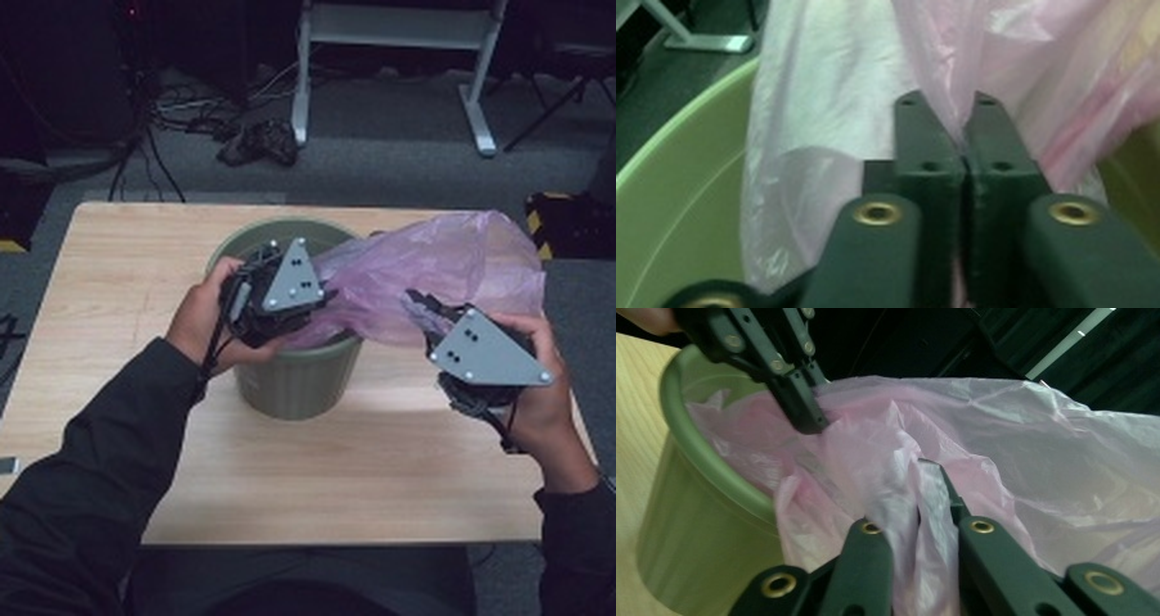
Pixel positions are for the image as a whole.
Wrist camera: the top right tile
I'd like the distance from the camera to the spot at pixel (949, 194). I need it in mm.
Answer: The distance from the camera to the spot at pixel (949, 194) is 83 millimetres.
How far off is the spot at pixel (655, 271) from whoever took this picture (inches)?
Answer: From the lens, the spot at pixel (655, 271) is about 8.6 inches away.
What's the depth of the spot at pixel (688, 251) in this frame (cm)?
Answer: Looking through the camera, the spot at pixel (688, 251) is about 22.7 centimetres away.
